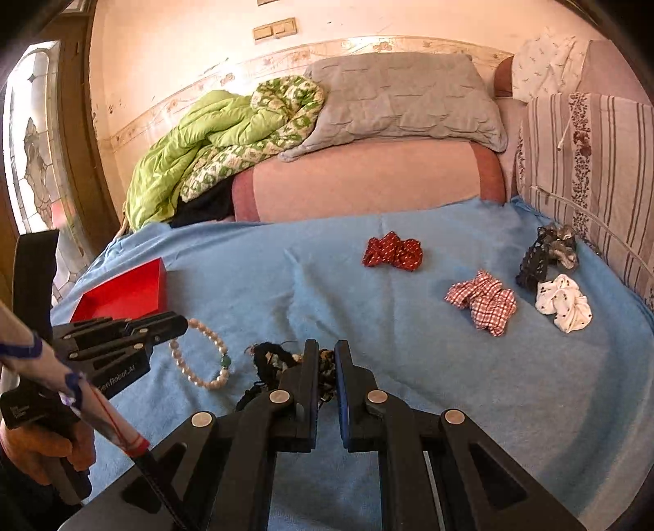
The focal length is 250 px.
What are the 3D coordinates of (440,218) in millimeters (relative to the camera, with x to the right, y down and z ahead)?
(264, -142, 507)

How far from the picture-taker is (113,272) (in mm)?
511

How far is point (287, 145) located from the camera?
615 millimetres

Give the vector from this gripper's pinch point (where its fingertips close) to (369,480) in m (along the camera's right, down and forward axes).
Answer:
(0.032, 0.103, 0.004)

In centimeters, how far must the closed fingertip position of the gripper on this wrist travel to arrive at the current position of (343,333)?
14.5

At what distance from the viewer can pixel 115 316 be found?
35.5cm

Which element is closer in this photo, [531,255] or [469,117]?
[531,255]

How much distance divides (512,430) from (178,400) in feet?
1.026

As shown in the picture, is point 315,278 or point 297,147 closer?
point 315,278

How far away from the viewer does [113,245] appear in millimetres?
671

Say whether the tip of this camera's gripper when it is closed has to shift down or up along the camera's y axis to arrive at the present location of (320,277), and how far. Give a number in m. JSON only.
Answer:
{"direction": "up", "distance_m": 0.043}

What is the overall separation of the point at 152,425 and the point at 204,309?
0.668 feet

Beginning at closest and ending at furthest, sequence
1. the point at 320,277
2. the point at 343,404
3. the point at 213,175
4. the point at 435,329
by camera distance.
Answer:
the point at 343,404, the point at 435,329, the point at 320,277, the point at 213,175

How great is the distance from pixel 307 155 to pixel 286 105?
0.171 metres

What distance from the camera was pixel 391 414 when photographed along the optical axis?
6.7 cm

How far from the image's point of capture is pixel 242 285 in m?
0.395

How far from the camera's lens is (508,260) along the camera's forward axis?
1.062ft

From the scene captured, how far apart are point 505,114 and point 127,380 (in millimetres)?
958

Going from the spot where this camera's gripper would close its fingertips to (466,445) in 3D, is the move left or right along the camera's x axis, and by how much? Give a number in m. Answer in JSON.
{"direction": "right", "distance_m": 0.039}

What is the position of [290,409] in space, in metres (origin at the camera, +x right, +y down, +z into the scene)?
(-0.011, 0.042, 0.074)

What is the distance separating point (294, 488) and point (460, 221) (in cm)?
54.6

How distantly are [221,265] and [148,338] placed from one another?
1.100 ft

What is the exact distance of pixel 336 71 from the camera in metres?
0.552

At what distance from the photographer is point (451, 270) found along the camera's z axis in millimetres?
336

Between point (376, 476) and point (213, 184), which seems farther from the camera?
point (213, 184)

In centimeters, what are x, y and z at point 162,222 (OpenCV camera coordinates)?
(-54.3, -20.0, 70.5)

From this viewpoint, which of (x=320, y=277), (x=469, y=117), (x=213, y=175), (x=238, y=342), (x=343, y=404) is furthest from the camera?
(x=213, y=175)
